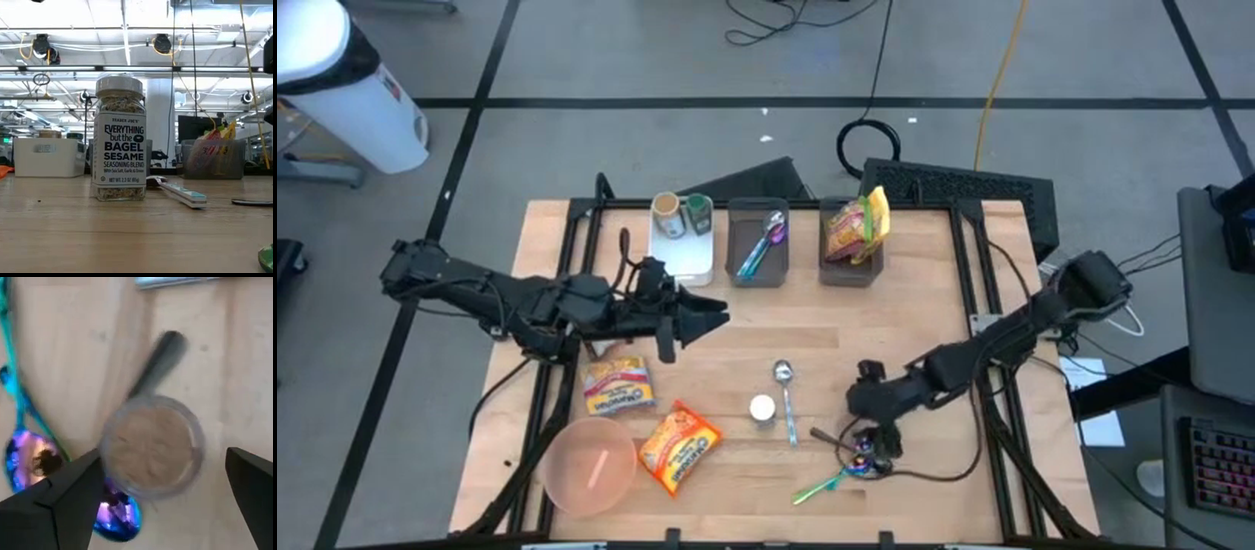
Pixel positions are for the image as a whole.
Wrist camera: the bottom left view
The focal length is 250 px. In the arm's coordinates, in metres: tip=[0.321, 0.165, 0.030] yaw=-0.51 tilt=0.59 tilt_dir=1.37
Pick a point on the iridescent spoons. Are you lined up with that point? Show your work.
Iridescent spoons: at (27, 439)
Where the gripper would land: (165, 456)
Offset right in the picture ~ -0.077 m
Offset up in the picture ~ 0.009 m
Picture right, in the arm's axes = (cos(yaw), sin(yaw)) = (cos(-0.51), sin(-0.51)) = (0.873, -0.488)
Picture up, in the arm's axes = (-sin(yaw), cos(yaw)) = (0.488, 0.873)
Move = offset right * picture right + offset up * picture up = -0.077 * (0.873, -0.488) + 0.009 * (0.488, 0.873) = (-0.063, 0.045) m
Target = tip + move = (0.321, 0.165) + (-0.063, 0.045) = (0.258, 0.210) m
Length of the move = sqrt((-0.063)**2 + 0.045**2) = 0.077 m
Lined up (within 0.02 m)? 0.077 >= 0.02, so no
